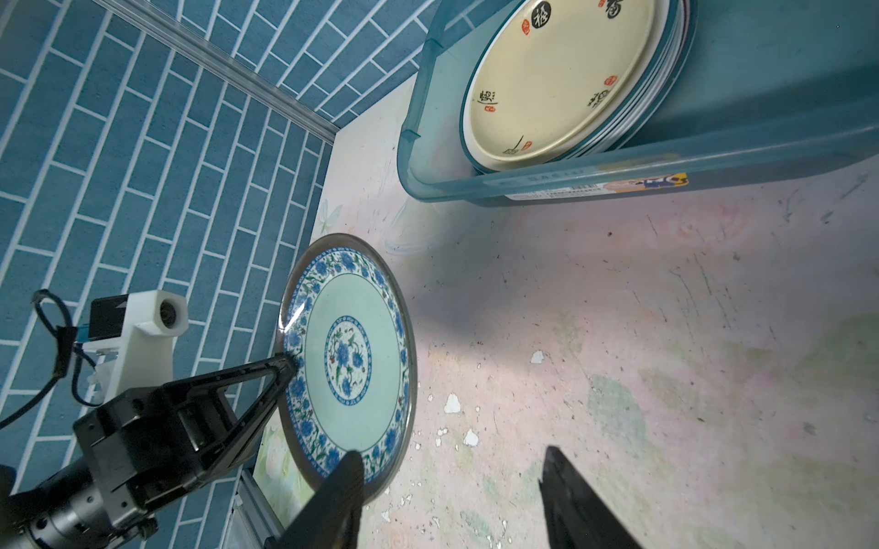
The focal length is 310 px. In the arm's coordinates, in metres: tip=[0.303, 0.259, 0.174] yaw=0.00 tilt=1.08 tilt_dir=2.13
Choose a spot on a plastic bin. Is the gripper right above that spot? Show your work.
Plastic bin: pixel (728, 142)
Spot straight below the gripper: (618, 439)
Gap right in the image ≈ 0.089 m
Gap up in the image ≈ 0.113 m
Image right, in the arm's axes = (cos(yaw), sin(yaw)) = (cos(0.00), sin(0.00)) = (1.000, 0.000)
Image up, in the arm's axes = (-sin(yaw), cos(yaw)) = (0.000, 1.000)
Move = gap right * image right + gap up * image up = 0.089 * (1.000, 0.000) + 0.113 * (0.000, 1.000) = (0.089, 0.113) m
Goal = tip + move = (0.303, 0.259) + (0.089, 0.113) = (0.392, 0.372) m
Length of the move = sqrt(0.089^2 + 0.113^2) = 0.144 m
Lined up (within 0.02 m)? 0.144 >= 0.02, so no
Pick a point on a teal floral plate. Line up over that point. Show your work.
Teal floral plate: pixel (343, 321)
Spot straight below the gripper: (618, 439)
Gap right in the image ≈ -0.143 m
Gap up in the image ≈ 0.075 m
Image right, in the arm's axes = (cos(yaw), sin(yaw)) = (cos(0.00), sin(0.00)) = (1.000, 0.000)
Image up, in the arm's axes = (-sin(yaw), cos(yaw)) = (0.000, 1.000)
Move = gap right * image right + gap up * image up = -0.143 * (1.000, 0.000) + 0.075 * (0.000, 1.000) = (-0.143, 0.075) m
Goal = tip + move = (0.303, 0.259) + (-0.143, 0.075) = (0.160, 0.334) m
Length of the move = sqrt((-0.143)^2 + 0.075^2) = 0.161 m
Lined up before moving (within 0.02 m)? 0.161 >= 0.02, so no
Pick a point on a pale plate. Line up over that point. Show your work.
Pale plate: pixel (563, 54)
Spot straight below the gripper: (618, 439)
Gap right in the image ≈ 0.022 m (as if seen from straight overhead; perspective puts the point's pixel left of the landing spot)
Gap up in the image ≈ 0.280 m
Image right, in the arm's axes = (cos(yaw), sin(yaw)) = (cos(0.00), sin(0.00)) = (1.000, 0.000)
Image up, in the arm's axes = (-sin(yaw), cos(yaw)) = (0.000, 1.000)
Move = gap right * image right + gap up * image up = 0.022 * (1.000, 0.000) + 0.280 * (0.000, 1.000) = (0.022, 0.280) m
Goal = tip + move = (0.303, 0.259) + (0.022, 0.280) = (0.325, 0.539) m
Length of the move = sqrt(0.022^2 + 0.280^2) = 0.281 m
Lined up before moving (within 0.02 m)? 0.281 >= 0.02, so no
